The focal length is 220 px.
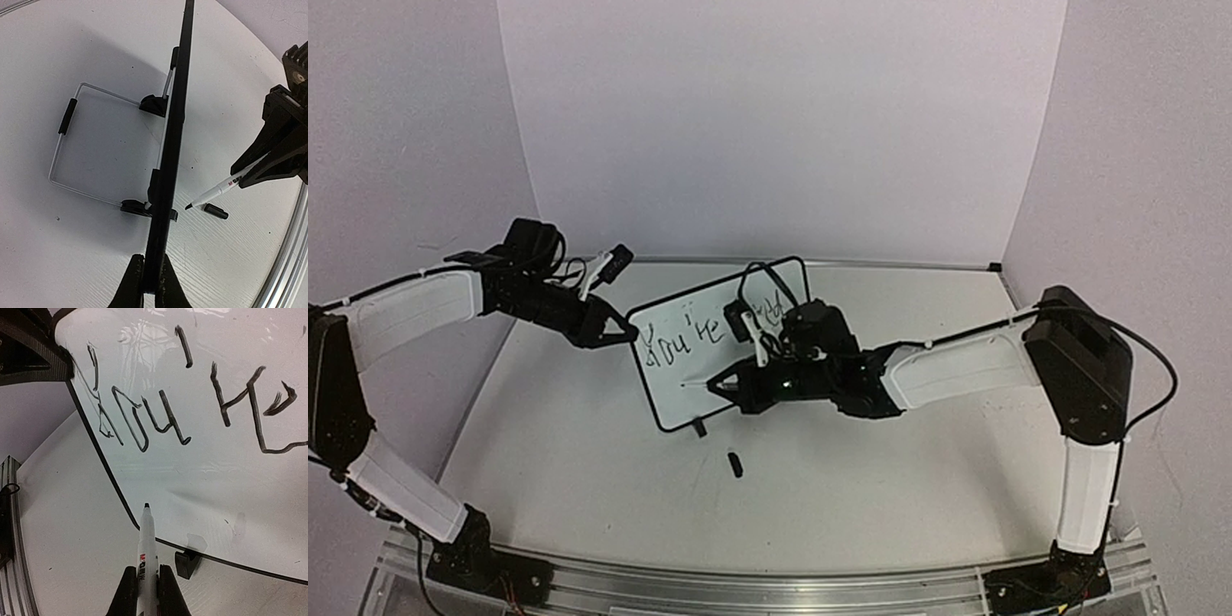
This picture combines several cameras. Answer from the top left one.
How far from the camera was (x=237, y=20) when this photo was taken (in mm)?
601

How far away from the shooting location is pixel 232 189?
1.150 feet

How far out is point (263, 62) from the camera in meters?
0.559

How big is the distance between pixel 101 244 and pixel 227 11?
29.72 inches

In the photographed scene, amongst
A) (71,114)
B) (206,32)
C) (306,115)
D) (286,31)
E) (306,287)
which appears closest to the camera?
(306,115)

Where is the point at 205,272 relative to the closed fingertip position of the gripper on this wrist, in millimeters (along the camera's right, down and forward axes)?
(75, 124, 188)

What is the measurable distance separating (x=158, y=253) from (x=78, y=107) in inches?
10.76

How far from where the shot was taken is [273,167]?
193 millimetres

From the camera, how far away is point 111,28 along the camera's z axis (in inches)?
14.86

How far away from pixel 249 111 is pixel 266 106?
255mm

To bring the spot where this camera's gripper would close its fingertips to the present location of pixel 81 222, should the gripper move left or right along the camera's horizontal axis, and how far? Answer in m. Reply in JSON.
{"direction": "left", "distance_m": 0.088}

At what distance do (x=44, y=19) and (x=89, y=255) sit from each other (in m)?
0.417

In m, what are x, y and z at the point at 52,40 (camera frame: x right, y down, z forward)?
(-0.178, -0.201, 0.322)

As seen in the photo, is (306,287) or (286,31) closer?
(306,287)

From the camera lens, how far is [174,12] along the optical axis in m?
0.478

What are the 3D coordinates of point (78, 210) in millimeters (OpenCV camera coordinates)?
(-93, 70, 253)

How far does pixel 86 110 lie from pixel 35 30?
202 mm

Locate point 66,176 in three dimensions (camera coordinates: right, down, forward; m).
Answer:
(-0.111, 0.029, 0.261)

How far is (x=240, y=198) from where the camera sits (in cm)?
35.0

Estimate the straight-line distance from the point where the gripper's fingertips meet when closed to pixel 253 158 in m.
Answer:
0.136

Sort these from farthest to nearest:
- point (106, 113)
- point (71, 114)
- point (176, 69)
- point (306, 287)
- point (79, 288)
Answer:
point (306, 287) → point (106, 113) → point (71, 114) → point (79, 288) → point (176, 69)

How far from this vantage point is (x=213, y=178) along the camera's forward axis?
343 mm

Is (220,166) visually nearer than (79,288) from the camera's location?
No

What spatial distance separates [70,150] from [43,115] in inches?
2.58

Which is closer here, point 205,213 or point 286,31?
point 205,213

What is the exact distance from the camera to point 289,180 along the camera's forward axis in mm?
420

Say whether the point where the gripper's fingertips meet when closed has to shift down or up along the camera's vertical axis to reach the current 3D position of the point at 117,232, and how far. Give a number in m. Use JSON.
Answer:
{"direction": "down", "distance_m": 0.048}
